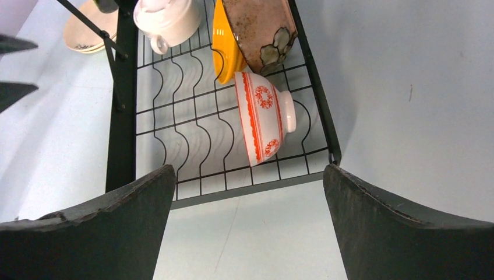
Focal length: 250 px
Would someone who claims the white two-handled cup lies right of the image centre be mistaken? yes
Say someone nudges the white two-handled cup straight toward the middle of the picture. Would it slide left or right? right
